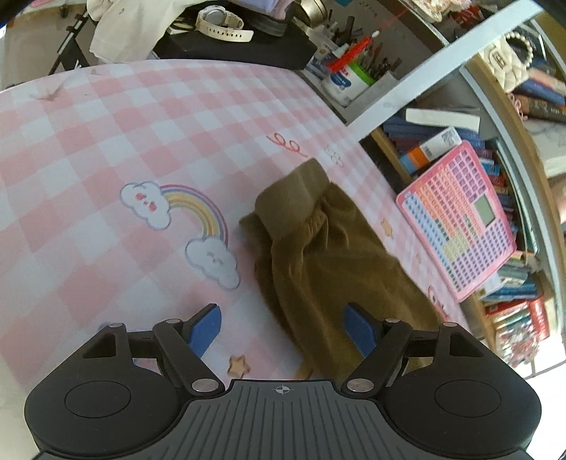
how far away is the point at x=74, y=374 from the camera in this shot
[A] 0.2 in
[B] 2.0 in
[C] 0.5 in
[D] 1.0 in

B

Next, the distance between the point at x=266, y=134 and the point at x=230, y=329.
[A] 8.6 in
[B] 4.9 in
[C] 2.8 in
[D] 1.6 in

A

How far would I have to move to get from the point at x=161, y=340 to the point at x=336, y=97 in a straight line?
[A] 23.1 in
[B] 11.1 in

A

Estimate the distance between the camera and the point at x=336, y=97.
[A] 89.9 in
[B] 54.8 in
[C] 33.4 in
[D] 20.3 in

D

From where the camera sits, does the point at x=161, y=340 lie nearer than the point at x=230, y=329?
[A] Yes
[B] No

A

For this photo, is the point at x=444, y=85 or the point at x=136, y=341 closer to the camera?
[A] the point at x=136, y=341
[B] the point at x=444, y=85

A

At what distance from the camera does the point at x=266, y=134 appear?
[A] 2.6 in
[B] 23.1 in
[C] 5.4 in
[D] 11.2 in

D

I'd like to know the distance between the point at x=136, y=341 and the point at x=74, y=374. In inches, please.

1.2 in

